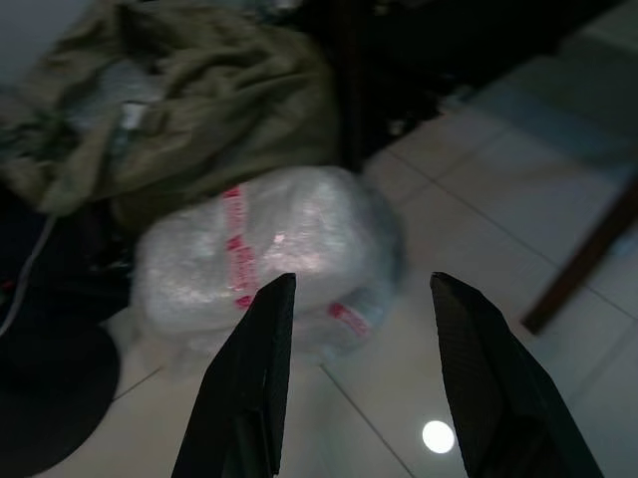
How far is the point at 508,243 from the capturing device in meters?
0.99

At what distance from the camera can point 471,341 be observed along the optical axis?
0.08 m

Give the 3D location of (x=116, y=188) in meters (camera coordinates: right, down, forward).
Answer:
(-0.344, -0.080, 0.694)

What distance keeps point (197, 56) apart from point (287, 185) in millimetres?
301

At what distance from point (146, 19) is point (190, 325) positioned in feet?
2.00

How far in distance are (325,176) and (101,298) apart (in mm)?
635

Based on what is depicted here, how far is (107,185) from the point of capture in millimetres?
684

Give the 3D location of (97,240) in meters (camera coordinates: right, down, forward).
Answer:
(-0.511, 0.010, 0.944)

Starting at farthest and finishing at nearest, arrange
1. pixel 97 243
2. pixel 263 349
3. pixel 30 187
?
pixel 97 243 → pixel 30 187 → pixel 263 349

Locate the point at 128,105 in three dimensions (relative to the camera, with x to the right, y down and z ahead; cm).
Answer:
(-30.7, -21.1, 65.8)

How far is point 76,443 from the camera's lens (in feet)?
2.66

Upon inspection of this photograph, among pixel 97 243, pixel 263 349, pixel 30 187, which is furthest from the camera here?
pixel 97 243

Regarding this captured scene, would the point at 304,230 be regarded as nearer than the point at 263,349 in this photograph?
No

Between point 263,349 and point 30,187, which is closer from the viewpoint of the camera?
point 263,349

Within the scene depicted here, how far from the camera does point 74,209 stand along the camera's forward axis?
2.162 ft

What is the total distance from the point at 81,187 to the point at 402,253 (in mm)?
688

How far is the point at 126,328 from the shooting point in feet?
3.11

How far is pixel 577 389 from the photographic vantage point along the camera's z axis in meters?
0.77

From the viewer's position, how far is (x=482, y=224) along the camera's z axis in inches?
40.70

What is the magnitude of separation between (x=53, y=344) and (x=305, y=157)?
699 millimetres

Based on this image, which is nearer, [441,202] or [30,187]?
[30,187]

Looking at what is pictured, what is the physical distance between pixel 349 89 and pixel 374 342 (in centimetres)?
56.5

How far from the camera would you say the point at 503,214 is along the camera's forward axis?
1.05 meters
